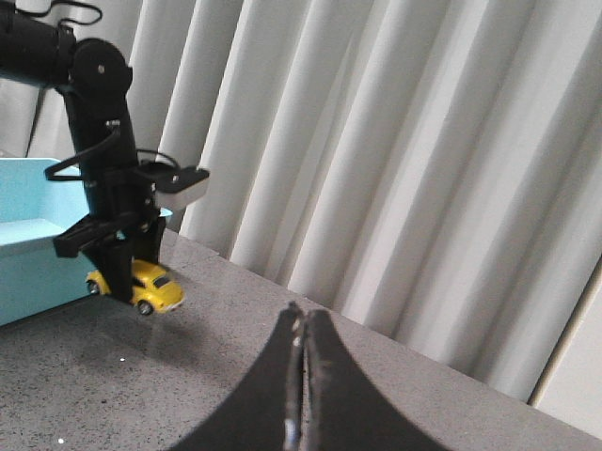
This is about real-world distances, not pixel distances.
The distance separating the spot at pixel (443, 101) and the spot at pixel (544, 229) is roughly 24.4 centimetres.
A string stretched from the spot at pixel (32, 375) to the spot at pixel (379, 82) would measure 57.8 centimetres.
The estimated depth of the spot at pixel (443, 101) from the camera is 68.1 centimetres.
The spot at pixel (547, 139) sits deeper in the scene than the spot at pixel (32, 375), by 21.6 centimetres.
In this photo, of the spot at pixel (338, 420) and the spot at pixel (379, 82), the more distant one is the spot at pixel (379, 82).
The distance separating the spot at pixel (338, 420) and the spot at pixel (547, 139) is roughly 67.7 centimetres.
